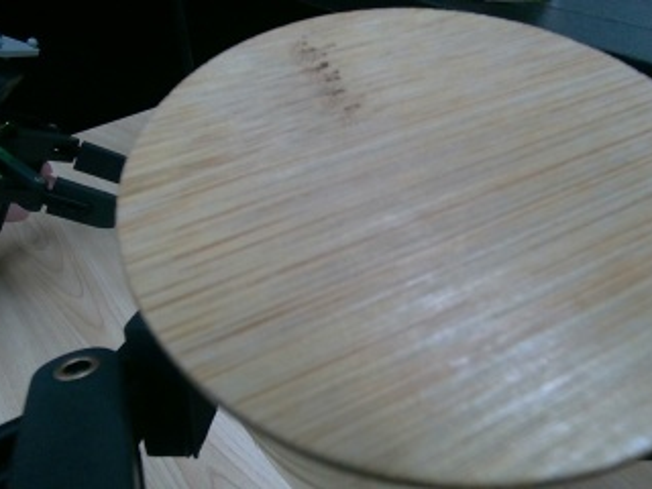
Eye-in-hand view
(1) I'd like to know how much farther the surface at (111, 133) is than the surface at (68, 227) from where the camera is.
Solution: 12.2 centimetres
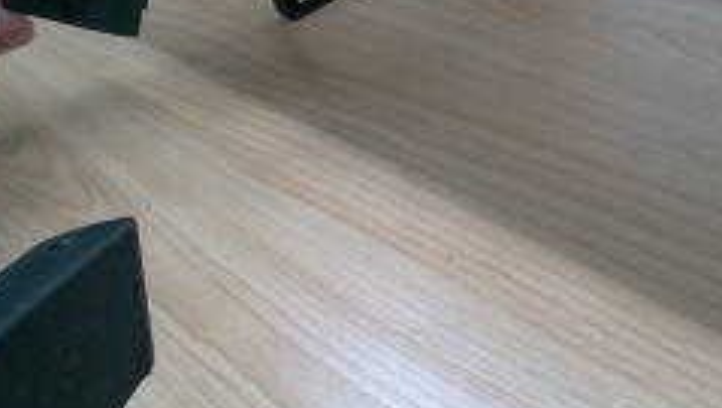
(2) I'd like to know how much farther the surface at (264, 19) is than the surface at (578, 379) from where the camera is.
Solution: 20.7 centimetres
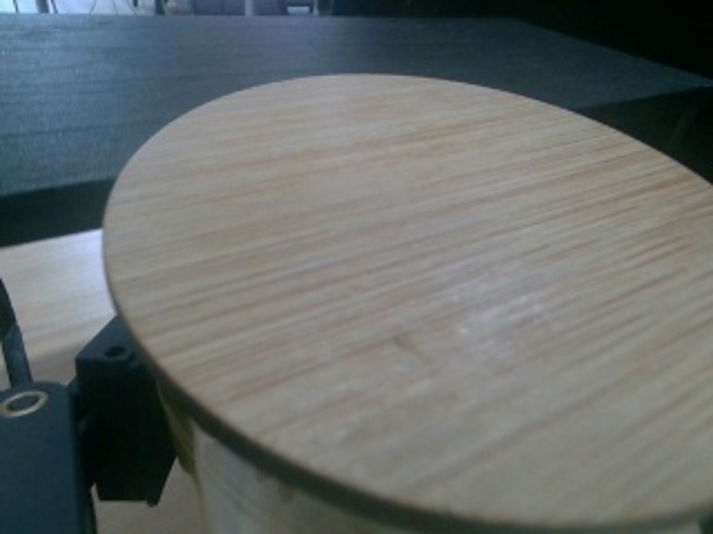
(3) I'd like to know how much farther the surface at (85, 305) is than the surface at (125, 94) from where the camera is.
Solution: 16.9 centimetres
